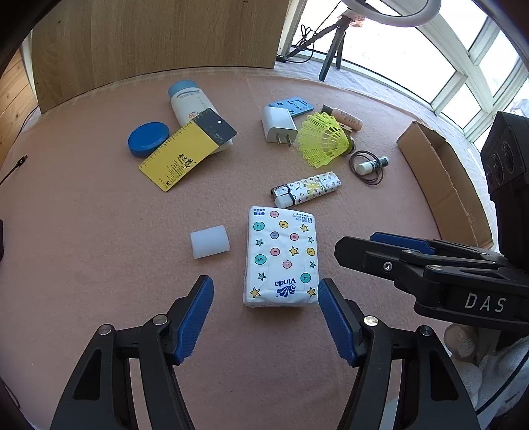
Is the tissue pack at (281,258) more than 0.9 inches wide, edge to edge?
Answer: Yes
How far off is the tissue pack at (281,258) from whoever took this picture? Give it in inches.
Answer: 5.6 inches
What's the distance from my viewpoint to the pink mat at (99,248)? Give it in inches.
Answer: 5.4 inches
